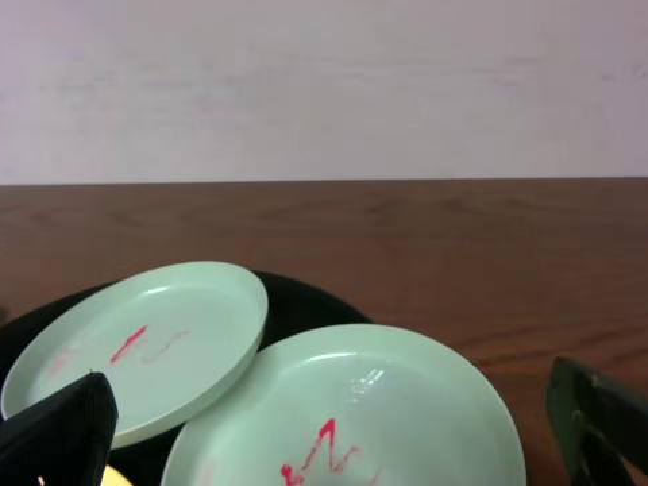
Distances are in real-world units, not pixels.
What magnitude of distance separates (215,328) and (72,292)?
0.596ft

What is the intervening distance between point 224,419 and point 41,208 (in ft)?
1.511

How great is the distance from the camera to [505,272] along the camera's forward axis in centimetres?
40.8

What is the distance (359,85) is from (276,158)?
0.145 meters

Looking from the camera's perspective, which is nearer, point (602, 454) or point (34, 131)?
point (602, 454)

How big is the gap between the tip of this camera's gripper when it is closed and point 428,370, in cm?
19.3

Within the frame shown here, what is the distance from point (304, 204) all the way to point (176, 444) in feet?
1.137

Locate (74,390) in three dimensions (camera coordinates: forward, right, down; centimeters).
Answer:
(8.3, -4.8, 2.8)

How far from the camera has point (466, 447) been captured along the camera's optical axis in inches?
9.07

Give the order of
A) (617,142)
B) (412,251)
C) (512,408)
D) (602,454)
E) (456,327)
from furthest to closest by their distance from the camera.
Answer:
(617,142) → (412,251) → (456,327) → (512,408) → (602,454)

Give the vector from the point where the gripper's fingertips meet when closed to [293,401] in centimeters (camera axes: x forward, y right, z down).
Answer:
(18.0, -1.7, 6.5)

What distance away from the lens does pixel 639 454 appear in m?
0.069

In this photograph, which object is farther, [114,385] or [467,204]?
[467,204]

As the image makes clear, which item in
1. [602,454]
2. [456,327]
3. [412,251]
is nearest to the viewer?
[602,454]

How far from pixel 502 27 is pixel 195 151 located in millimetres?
410

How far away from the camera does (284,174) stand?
603 millimetres

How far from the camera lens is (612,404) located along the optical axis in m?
0.074

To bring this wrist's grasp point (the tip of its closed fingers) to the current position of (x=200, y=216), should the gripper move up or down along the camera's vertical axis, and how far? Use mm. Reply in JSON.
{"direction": "up", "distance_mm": 66}

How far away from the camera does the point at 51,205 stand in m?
0.576

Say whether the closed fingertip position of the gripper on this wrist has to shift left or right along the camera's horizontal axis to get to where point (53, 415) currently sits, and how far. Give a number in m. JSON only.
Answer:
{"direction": "left", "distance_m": 0.045}

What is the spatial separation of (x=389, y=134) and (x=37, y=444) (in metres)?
0.539

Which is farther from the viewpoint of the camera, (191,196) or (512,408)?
(191,196)

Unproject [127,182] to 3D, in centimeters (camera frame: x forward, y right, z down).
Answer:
(62.9, -28.5, -8.7)

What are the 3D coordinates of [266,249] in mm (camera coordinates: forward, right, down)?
(459, -60, 6)

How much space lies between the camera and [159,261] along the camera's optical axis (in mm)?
450

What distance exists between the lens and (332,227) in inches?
19.39

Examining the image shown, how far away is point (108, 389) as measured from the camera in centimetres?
9.5
